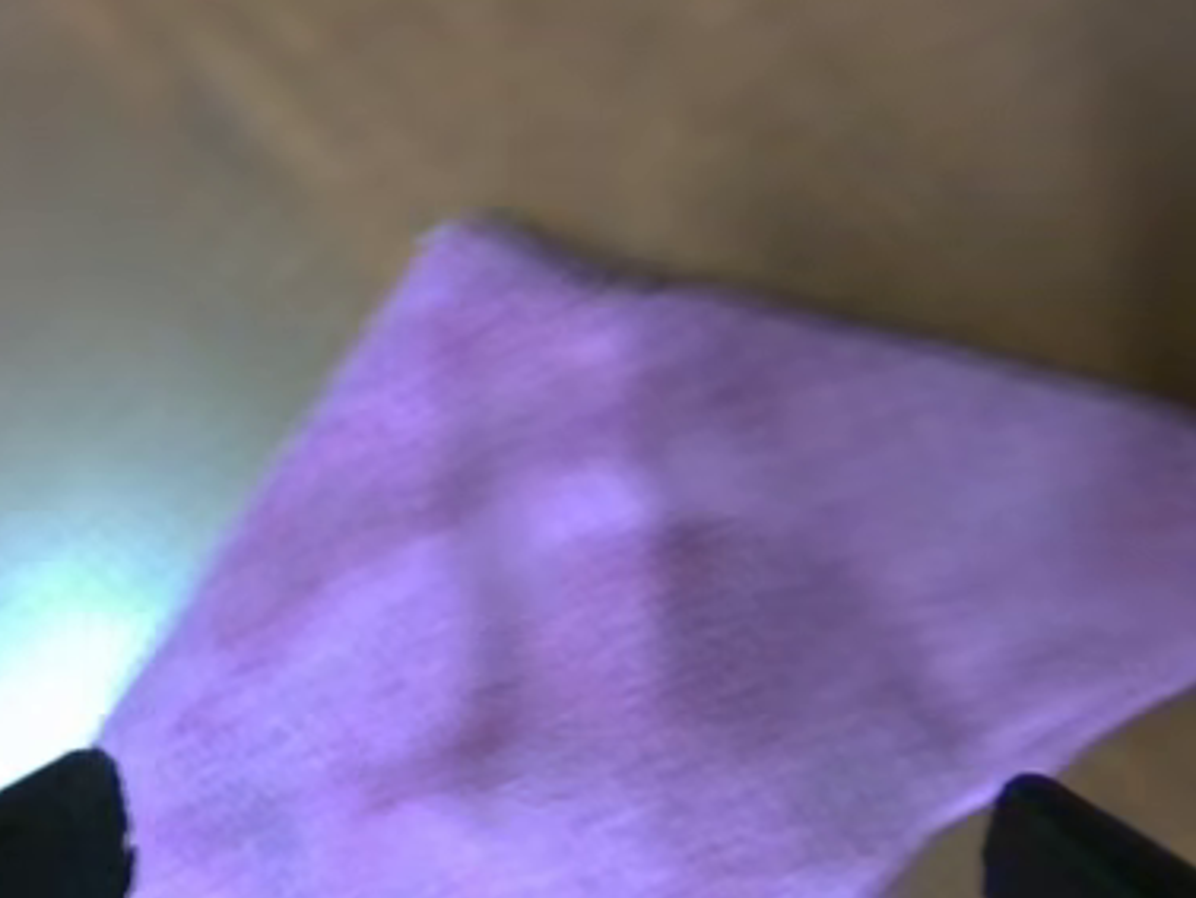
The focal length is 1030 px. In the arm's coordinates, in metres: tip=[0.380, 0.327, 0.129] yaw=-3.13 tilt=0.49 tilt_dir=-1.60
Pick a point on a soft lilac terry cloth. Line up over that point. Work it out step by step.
Soft lilac terry cloth: at (705, 572)
Going straight down, the gripper lands at: (542, 662)
Error right in the image ≈ 0.036 m
Error up in the image ≈ 0.020 m
Image right, in the arm's axes = (cos(yaw), sin(yaw)) = (cos(-3.13), sin(-3.13)) = (-1.000, -0.012)
Image up, in the arm's axes = (-sin(yaw), cos(yaw)) = (0.012, -1.000)
Move = error right × image right + error up × image up = 0.036 × (-1.000, -0.012) + 0.020 × (0.012, -1.000) = (-0.036, -0.020) m
Goal = tip + move = (0.380, 0.327) + (-0.036, -0.020) = (0.344, 0.307) m
Distance to move = √((-0.036)² + (-0.020)²) = 0.041 m
Lined up already (within 0.02 m)? 0.041 ≥ 0.02, so no
